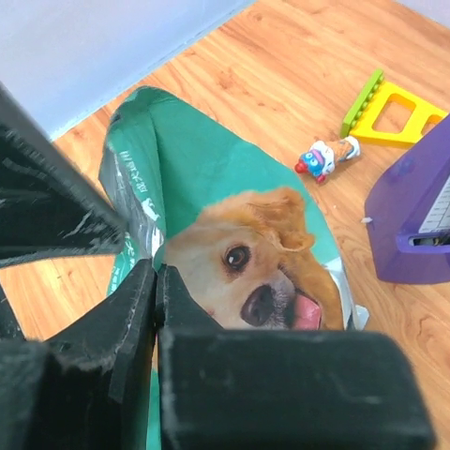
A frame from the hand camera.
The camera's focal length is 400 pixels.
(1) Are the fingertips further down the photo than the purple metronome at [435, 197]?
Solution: yes
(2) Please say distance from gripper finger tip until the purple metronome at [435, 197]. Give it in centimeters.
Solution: 29.0
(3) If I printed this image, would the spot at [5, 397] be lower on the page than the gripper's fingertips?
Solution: yes
